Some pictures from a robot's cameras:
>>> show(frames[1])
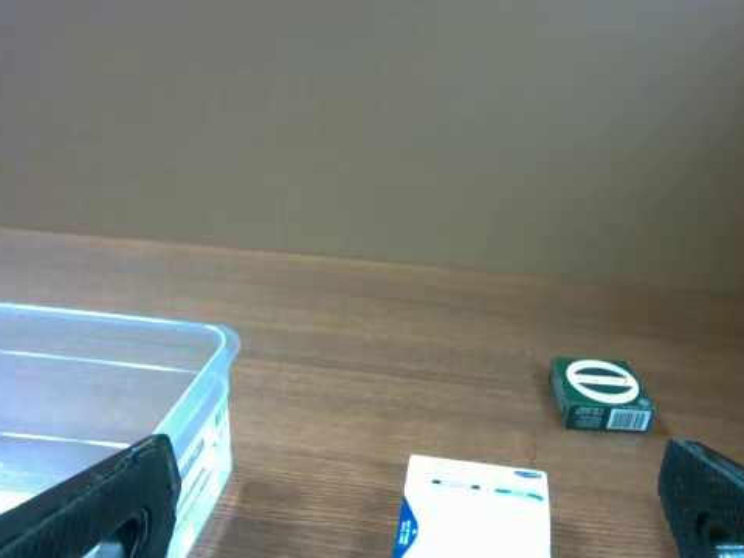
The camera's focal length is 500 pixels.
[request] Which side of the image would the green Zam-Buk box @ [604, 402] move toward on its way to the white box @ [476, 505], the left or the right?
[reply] left
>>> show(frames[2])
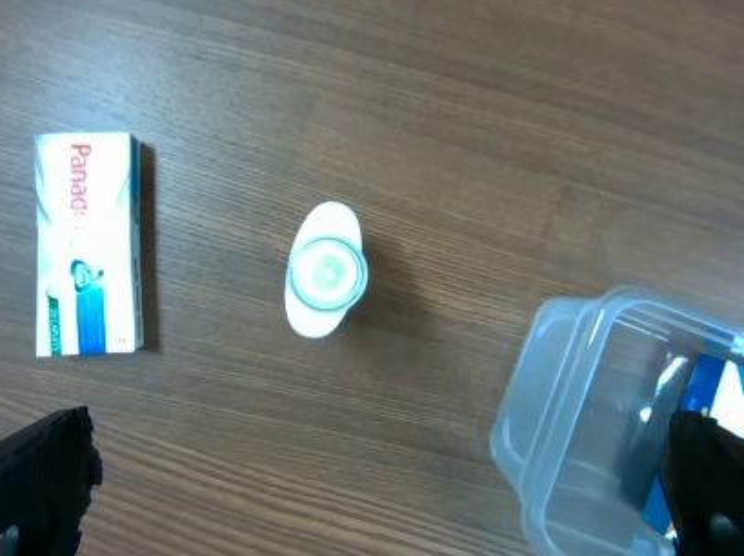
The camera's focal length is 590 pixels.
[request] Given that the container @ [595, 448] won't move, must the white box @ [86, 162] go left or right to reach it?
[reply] right
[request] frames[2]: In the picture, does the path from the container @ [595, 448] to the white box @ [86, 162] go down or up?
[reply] up
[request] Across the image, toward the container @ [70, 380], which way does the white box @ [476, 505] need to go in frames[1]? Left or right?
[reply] left
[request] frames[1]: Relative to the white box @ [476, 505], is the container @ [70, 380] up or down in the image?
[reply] up
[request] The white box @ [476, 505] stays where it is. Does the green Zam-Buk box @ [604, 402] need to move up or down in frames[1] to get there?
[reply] down
